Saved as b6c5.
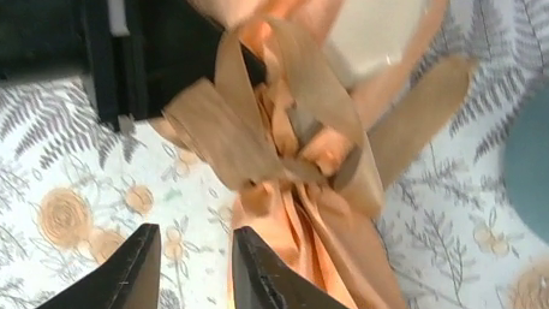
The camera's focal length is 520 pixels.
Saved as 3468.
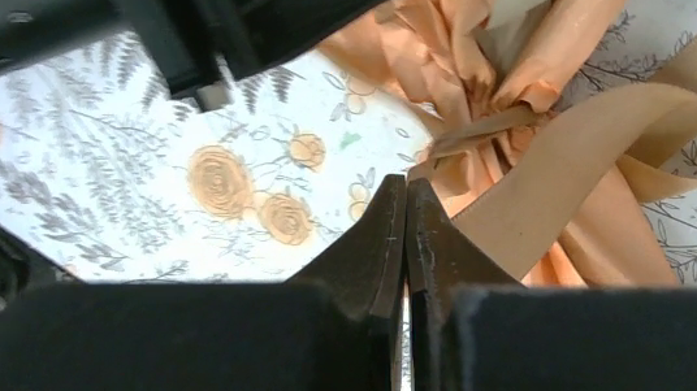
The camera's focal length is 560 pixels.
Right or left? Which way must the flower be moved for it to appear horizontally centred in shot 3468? Right.
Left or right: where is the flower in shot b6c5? Left.
